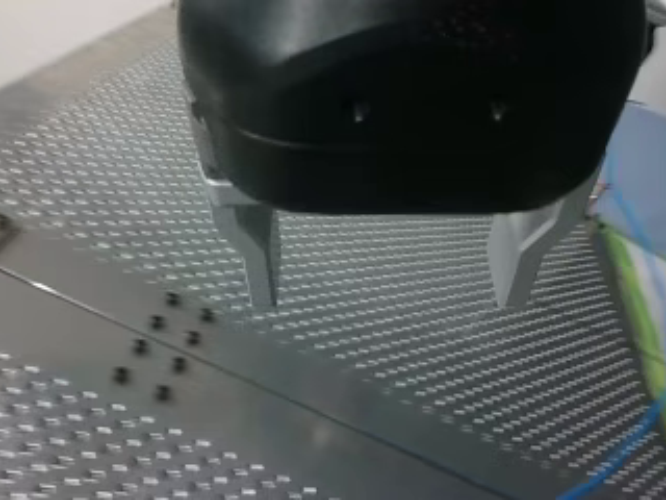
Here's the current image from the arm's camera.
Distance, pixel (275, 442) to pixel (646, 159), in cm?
Approx. 123.0cm
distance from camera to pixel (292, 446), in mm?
Approx. 447mm
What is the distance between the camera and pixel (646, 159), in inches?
Approx. 54.4in
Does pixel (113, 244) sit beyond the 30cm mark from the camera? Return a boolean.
True
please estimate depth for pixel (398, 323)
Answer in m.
Approx. 0.619m
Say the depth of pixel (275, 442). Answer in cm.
Approx. 44.3cm
